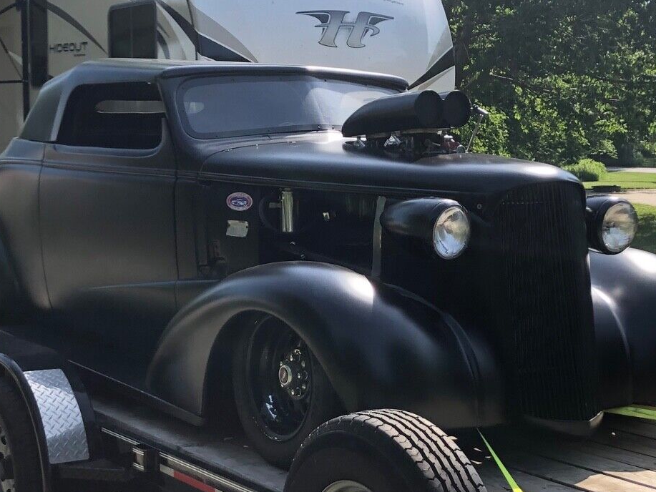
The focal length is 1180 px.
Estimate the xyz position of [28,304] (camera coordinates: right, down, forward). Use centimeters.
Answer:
(-153, 30, 606)

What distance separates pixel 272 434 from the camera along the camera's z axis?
4.37 meters

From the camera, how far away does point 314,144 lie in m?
5.06

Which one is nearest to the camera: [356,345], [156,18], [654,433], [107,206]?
[356,345]

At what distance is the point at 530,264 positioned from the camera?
4122 millimetres

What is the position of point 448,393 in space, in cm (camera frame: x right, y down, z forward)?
(40, 49, 390)

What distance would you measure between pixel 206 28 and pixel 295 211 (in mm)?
4774

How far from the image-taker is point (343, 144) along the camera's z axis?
195 inches

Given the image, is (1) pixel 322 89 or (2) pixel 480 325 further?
(1) pixel 322 89

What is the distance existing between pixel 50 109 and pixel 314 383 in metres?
2.62

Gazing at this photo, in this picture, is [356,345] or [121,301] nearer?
[356,345]

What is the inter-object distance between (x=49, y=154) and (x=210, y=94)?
1.03 meters

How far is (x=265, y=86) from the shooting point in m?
5.51

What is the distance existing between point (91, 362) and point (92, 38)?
18.8 feet

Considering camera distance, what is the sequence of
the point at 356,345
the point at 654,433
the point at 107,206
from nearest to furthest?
1. the point at 356,345
2. the point at 654,433
3. the point at 107,206

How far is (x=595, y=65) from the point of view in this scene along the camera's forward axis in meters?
17.8

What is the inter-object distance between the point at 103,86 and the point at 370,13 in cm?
451

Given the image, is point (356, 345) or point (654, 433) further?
point (654, 433)

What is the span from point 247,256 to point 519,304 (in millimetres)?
1224

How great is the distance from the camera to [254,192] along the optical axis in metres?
4.81

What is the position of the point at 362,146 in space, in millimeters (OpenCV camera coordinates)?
(138, -399, 4810)

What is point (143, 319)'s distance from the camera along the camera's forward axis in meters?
5.28

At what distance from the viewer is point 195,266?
16.4 feet
